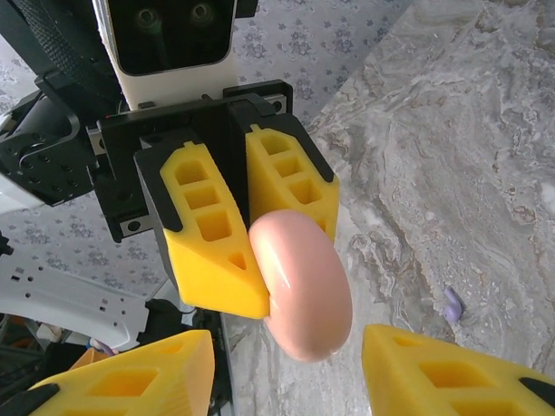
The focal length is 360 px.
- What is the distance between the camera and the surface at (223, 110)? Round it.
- 15 cm.
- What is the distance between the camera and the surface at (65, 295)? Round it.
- 47 cm.
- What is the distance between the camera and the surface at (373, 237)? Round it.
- 45 cm.
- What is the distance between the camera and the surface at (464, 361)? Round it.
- 7 cm.
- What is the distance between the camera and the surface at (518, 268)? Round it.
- 30 cm.
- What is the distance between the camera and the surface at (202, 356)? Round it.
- 8 cm.
